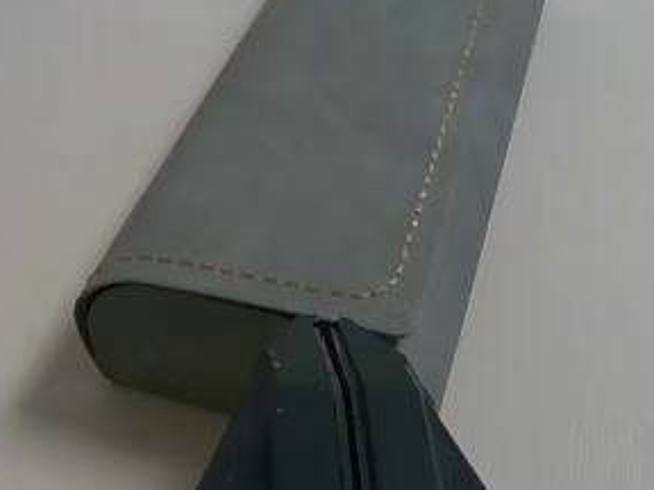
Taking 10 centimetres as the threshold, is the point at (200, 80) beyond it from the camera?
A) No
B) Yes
B
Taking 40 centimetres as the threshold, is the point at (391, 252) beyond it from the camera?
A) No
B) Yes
A
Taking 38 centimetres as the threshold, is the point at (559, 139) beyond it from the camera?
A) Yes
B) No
B
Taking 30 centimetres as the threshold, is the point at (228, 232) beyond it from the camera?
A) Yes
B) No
B
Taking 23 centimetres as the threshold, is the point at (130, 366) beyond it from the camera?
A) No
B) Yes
A
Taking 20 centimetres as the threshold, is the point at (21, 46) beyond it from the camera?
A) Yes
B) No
A
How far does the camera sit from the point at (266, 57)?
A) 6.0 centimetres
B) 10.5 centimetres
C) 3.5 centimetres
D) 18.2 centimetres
D
